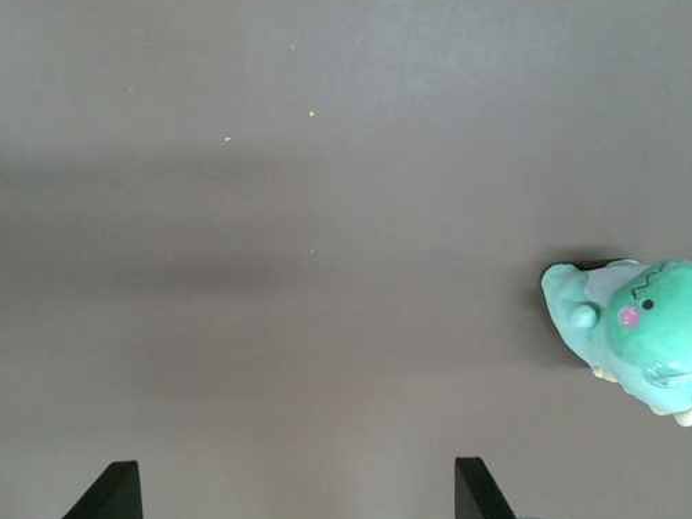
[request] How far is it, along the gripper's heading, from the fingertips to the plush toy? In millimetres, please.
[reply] 235 mm forward.
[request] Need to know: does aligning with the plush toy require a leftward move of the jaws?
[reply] no
